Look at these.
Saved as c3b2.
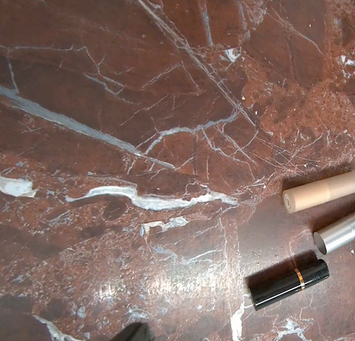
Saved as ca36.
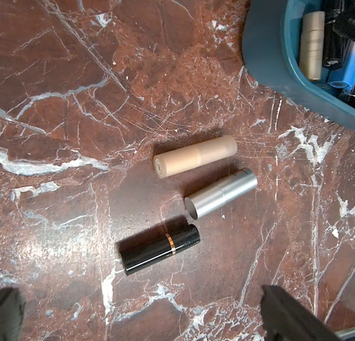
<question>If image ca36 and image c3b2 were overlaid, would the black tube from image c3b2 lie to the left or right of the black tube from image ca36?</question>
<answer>right</answer>
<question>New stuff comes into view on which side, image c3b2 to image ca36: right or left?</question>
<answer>right</answer>
